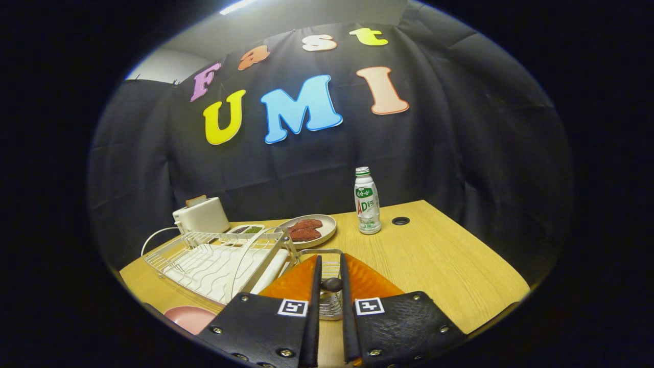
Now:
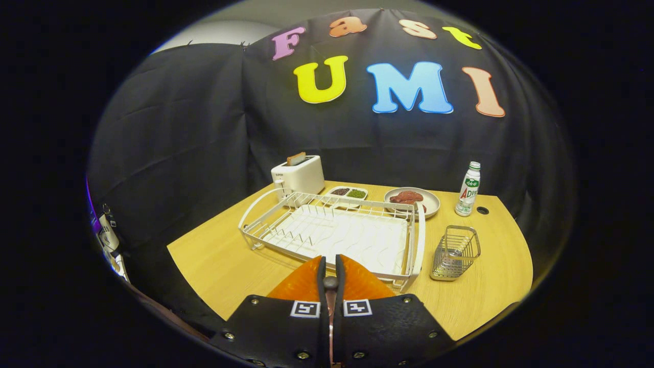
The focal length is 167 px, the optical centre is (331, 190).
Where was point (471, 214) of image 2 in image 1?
[381, 229]
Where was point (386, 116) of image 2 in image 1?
[277, 145]
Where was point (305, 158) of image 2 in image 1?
[204, 200]
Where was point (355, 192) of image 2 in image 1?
[252, 229]
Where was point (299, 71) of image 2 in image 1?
[207, 112]
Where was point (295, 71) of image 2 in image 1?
[204, 113]
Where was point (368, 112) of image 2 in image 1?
[262, 144]
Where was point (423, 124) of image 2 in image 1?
[316, 143]
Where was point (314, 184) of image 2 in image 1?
[215, 225]
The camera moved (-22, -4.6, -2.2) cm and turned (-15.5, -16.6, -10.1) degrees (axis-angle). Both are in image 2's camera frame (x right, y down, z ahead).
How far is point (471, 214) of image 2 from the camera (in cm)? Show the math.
Match in image 1: (381, 229)
Lens distortion: too large to triangulate
Depth by eye ≈ 40.6 cm
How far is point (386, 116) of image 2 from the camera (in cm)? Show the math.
Match in image 1: (277, 145)
Lens distortion: too large to triangulate
Depth by eye ≈ 60.5 cm
